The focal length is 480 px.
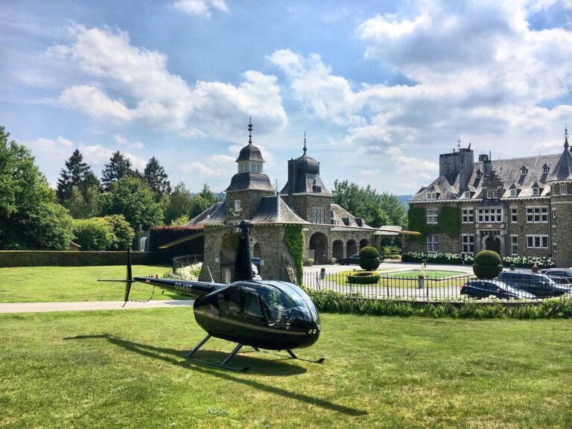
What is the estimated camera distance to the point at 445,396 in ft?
29.2

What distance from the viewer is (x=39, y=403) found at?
27.3 feet

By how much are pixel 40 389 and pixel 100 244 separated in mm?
48222

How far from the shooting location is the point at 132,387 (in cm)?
923

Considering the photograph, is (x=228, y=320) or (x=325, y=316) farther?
(x=325, y=316)

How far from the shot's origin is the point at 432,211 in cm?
5603

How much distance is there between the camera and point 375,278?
29531mm

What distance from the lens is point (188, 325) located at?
1678 cm

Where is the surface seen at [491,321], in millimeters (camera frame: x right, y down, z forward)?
(8034, 4184, 18656)

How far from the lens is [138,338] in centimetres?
1412

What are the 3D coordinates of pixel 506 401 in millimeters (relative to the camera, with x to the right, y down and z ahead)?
(3979, 3375, 8586)

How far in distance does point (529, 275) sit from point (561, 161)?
24.8 metres

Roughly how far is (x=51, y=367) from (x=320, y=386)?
6.00m

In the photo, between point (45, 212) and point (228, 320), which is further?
point (45, 212)

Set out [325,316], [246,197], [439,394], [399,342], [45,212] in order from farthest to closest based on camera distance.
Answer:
[45,212] > [246,197] > [325,316] > [399,342] > [439,394]

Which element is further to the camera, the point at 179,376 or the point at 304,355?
the point at 304,355

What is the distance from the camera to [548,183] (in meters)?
46.2

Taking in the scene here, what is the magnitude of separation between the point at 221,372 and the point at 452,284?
70.9 ft

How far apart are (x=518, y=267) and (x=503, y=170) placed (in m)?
11.9

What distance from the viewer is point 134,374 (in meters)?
10.2

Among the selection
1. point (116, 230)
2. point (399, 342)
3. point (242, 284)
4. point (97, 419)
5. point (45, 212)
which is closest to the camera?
point (97, 419)

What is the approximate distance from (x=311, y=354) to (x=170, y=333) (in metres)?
5.04

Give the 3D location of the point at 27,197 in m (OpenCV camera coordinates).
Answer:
(-24.95, -1.62, 45.94)
